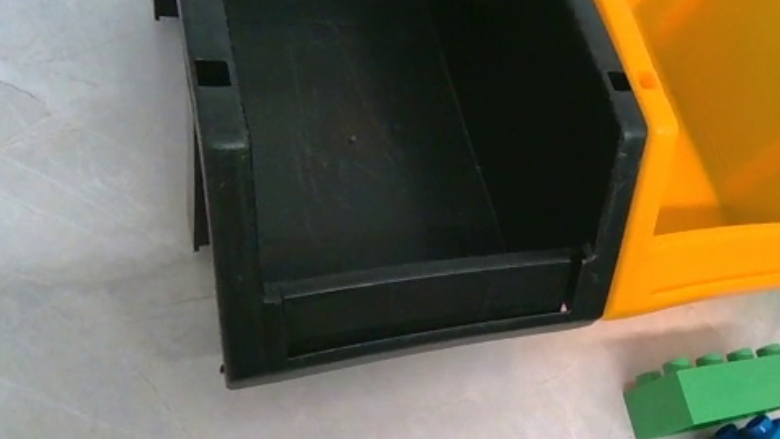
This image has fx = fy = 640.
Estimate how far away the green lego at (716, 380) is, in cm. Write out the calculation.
True size ≈ 2.5 cm
Opposite edges: (711, 356), (726, 422)
Size in the image = √((726 − 711)² + (422 − 356)²) = 68 px
Depth = focal length × true size / size in the image = 640 × 2.5 / 68 = 23.5 cm
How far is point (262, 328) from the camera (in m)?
0.157
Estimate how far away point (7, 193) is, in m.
0.186
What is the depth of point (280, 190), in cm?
21.7
